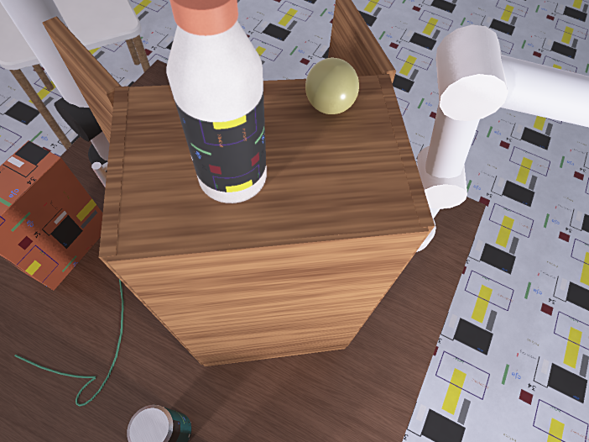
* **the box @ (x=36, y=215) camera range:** 60.4 cm
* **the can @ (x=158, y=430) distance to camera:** 50.1 cm
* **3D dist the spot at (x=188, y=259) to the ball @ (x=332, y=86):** 16.5 cm
